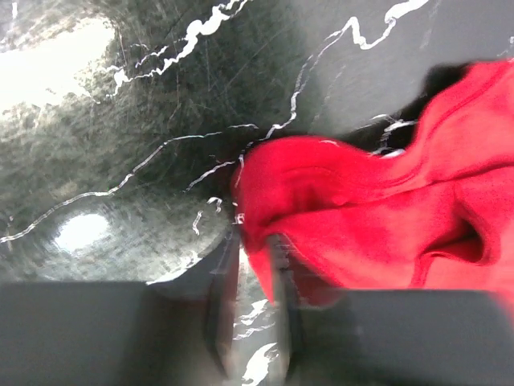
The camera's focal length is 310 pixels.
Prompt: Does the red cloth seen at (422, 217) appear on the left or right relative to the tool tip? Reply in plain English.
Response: right

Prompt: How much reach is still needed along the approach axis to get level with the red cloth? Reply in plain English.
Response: 35 millimeters.

